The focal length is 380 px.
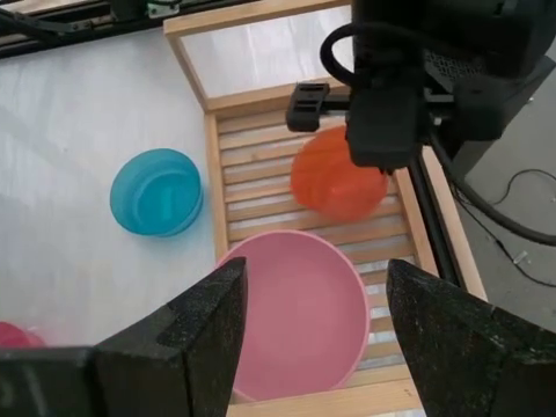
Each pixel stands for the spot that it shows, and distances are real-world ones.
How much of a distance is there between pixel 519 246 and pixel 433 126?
1.205 meters

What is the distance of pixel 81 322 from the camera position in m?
0.478

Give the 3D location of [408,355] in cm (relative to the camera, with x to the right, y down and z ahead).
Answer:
(3.2, 3.6, 9.2)

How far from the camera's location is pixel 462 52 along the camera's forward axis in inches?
9.31

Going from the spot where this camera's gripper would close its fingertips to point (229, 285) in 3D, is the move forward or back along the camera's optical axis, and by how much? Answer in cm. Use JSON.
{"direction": "back", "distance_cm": 2.2}

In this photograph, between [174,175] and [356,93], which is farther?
[174,175]

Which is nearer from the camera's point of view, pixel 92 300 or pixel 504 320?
pixel 504 320

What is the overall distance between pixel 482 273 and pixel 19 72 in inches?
53.21

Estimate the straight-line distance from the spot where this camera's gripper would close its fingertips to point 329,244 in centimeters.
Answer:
24.3

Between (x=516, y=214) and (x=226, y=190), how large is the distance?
1.208m

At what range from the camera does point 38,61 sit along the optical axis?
65.6 centimetres

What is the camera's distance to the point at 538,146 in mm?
1397

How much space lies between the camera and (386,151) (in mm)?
279

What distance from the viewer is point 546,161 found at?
1.373 meters

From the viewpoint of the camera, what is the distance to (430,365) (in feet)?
0.265

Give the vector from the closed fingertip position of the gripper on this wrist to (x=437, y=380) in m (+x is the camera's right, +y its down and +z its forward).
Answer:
(0.021, 0.017, -0.031)

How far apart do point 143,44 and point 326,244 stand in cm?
51.4

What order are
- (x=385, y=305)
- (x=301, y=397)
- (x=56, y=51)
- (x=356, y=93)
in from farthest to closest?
(x=56, y=51) > (x=385, y=305) > (x=356, y=93) > (x=301, y=397)

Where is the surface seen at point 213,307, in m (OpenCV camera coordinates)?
(-0.013, 0.020, 0.074)

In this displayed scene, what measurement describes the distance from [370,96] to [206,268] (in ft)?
0.991

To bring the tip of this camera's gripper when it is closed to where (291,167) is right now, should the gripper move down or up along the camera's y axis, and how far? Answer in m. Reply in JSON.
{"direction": "up", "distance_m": 0.071}

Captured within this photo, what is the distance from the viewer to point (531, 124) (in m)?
1.436

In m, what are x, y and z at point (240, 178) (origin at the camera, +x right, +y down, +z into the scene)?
(-0.051, -0.040, 0.513)

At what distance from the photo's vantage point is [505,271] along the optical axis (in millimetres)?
1233

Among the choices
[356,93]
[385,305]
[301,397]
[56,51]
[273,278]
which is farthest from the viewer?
[56,51]

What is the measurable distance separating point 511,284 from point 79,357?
56.69 inches

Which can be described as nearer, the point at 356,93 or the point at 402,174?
the point at 356,93
